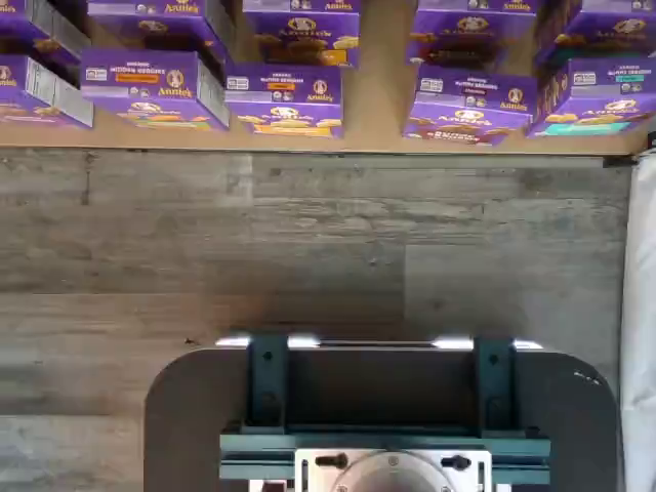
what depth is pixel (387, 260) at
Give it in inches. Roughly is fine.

~39 in

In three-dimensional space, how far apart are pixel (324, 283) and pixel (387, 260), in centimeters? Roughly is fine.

~11 cm

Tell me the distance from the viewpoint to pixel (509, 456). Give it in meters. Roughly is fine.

~0.60 m

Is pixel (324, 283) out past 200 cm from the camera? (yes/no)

no

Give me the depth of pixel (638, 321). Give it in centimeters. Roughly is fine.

~94 cm

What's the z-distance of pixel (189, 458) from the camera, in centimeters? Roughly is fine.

~65 cm

